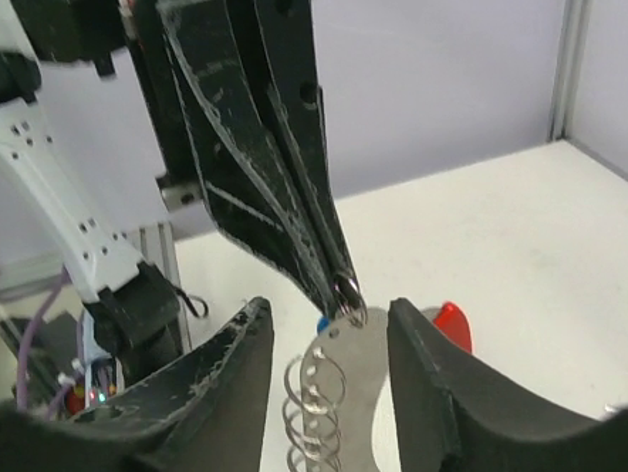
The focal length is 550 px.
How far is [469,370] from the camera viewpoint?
0.304ft

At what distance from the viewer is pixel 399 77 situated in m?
0.883

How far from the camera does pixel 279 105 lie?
203mm

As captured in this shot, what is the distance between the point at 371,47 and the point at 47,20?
611 millimetres

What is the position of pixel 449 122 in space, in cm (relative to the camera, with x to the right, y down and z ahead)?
(23.8, -19.7, 96.0)

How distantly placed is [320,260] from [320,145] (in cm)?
4.3

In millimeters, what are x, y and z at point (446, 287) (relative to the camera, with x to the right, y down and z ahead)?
(172, 67, 708)

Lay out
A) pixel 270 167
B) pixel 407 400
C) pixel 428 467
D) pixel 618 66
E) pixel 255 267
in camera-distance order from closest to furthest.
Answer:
pixel 428 467 → pixel 407 400 → pixel 270 167 → pixel 255 267 → pixel 618 66

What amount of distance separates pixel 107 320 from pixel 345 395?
0.431 metres

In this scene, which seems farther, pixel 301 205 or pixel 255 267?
pixel 255 267

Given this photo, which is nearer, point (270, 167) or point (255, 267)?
point (270, 167)

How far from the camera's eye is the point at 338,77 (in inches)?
33.62

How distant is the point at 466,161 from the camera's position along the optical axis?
1018 mm

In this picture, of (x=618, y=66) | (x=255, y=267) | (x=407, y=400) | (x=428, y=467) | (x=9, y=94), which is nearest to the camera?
(x=428, y=467)

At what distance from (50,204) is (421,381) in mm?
505

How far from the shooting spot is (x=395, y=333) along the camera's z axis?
12.9 cm

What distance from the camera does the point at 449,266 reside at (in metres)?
0.740

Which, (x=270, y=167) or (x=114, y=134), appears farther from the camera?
(x=114, y=134)

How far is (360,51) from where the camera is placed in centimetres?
84.1

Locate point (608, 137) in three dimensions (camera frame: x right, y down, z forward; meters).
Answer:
(0.496, -0.166, 0.907)

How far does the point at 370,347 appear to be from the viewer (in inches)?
7.44

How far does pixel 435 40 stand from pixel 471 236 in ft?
1.048

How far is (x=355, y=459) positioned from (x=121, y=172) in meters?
0.747
